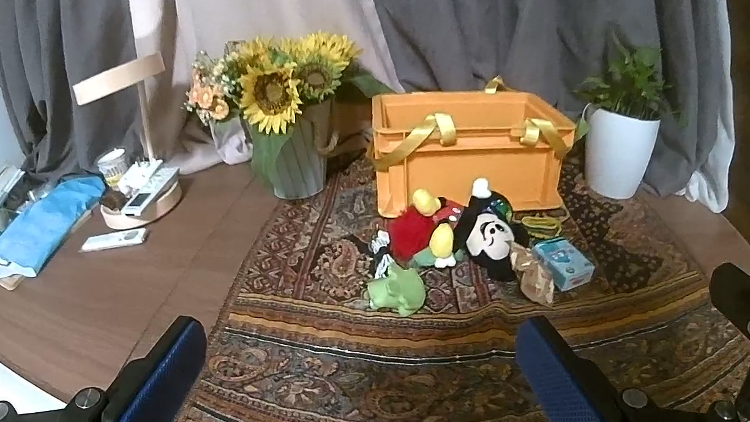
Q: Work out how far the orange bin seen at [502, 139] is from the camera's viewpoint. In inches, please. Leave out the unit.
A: 19.0
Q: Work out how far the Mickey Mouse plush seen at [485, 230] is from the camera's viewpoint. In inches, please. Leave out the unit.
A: 17.0
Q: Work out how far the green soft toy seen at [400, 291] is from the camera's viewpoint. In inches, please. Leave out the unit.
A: 15.2
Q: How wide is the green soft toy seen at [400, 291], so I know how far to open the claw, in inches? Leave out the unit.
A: 1.8
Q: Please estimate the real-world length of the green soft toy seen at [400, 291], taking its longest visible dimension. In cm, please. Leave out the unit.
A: 6.4
